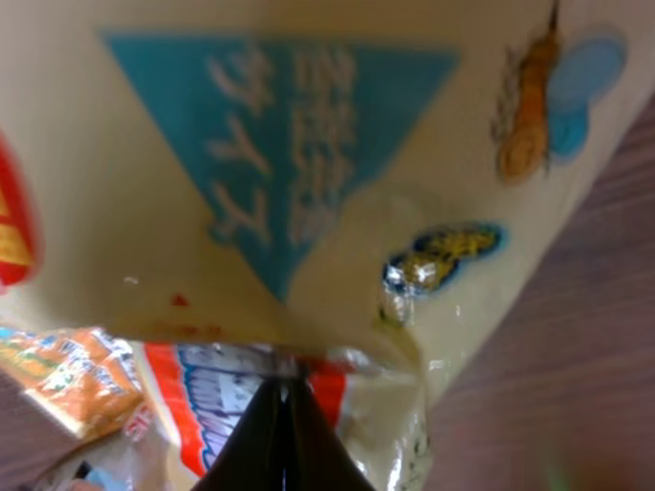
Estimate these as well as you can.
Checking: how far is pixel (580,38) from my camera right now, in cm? roughly 7.3 cm
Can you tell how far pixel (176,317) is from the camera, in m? roughly 0.101 m
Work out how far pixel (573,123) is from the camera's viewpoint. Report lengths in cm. roughly 8.3 cm
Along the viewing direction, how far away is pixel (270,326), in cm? roughly 9.8 cm
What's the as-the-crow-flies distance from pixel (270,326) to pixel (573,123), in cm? roughly 7.1 cm
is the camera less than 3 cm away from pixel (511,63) no
